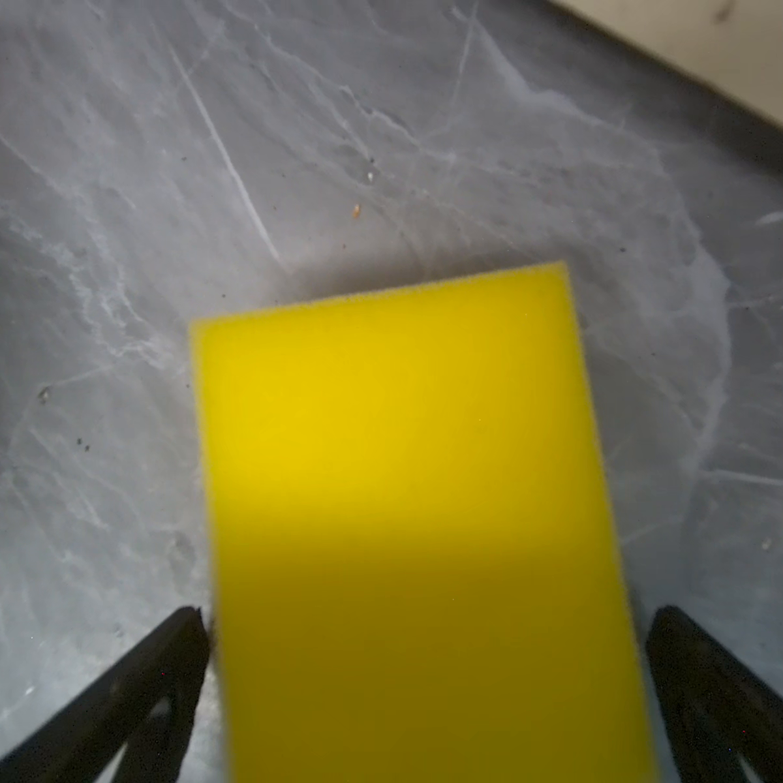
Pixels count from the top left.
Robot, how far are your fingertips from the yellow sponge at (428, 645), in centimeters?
I'd put it at 2.3 centimeters.

